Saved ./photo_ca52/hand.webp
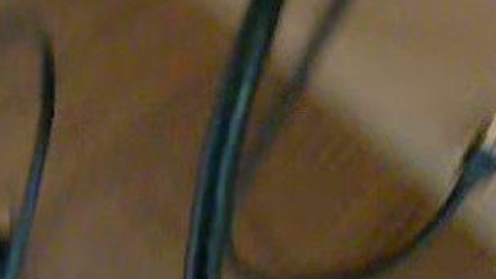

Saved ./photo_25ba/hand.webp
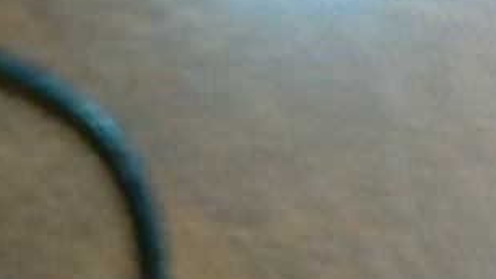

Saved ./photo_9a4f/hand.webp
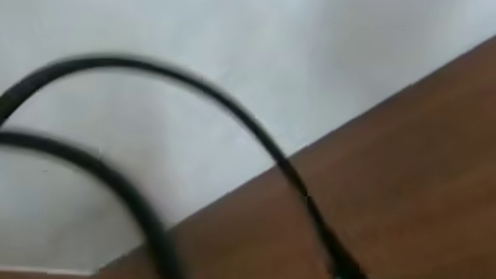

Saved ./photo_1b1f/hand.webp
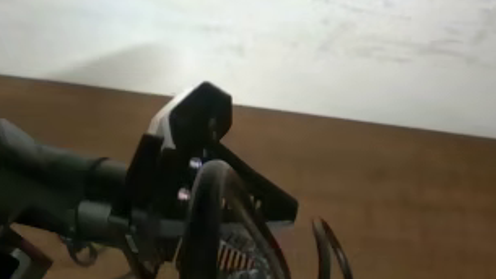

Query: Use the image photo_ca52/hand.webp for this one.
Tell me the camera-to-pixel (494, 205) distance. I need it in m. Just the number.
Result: 0.267
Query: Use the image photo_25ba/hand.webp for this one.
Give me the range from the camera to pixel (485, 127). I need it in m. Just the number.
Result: 0.139
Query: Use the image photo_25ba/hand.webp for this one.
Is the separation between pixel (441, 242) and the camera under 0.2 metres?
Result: Yes
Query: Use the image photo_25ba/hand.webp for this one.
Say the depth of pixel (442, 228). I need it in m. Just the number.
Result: 0.137
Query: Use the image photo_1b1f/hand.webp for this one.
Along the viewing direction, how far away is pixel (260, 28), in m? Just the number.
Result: 0.540
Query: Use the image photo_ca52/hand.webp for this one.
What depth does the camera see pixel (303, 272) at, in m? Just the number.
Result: 0.252
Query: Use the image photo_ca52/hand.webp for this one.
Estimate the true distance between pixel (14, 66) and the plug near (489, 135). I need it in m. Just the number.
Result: 0.238
